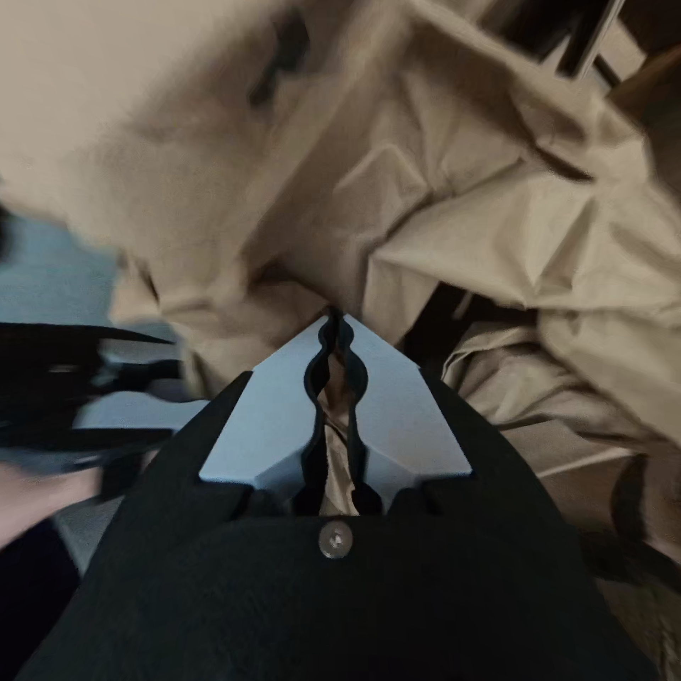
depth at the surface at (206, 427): 8 centimeters.
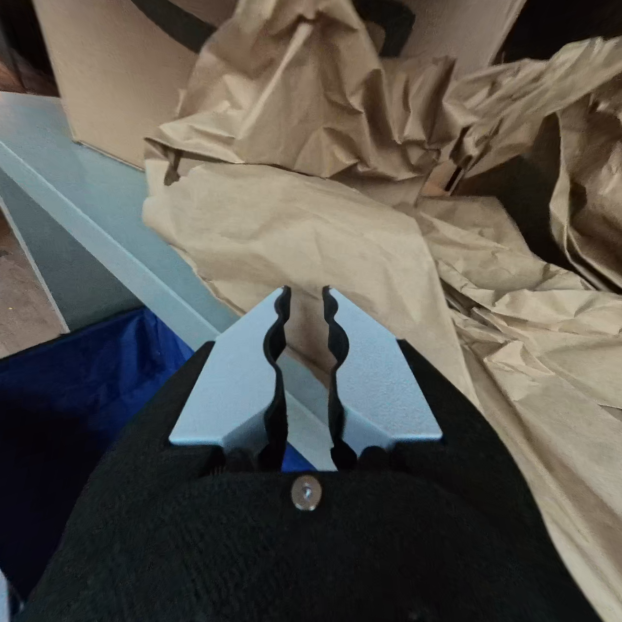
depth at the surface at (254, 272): 16 centimeters.
